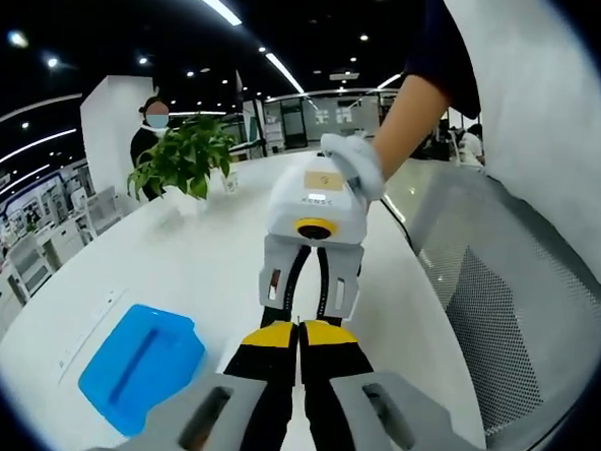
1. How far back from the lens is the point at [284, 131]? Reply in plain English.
The z-distance from the camera to the point at [284, 131] is 5.359 m.
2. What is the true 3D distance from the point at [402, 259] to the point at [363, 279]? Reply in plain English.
A straight line from the point at [402, 259] to the point at [363, 279] would be 0.084 m long.
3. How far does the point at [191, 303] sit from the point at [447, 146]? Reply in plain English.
Measured point to point, the point at [447, 146] and the point at [191, 303] are 6.010 m apart.
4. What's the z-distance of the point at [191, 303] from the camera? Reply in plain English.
The photo places the point at [191, 303] at a depth of 0.297 m.
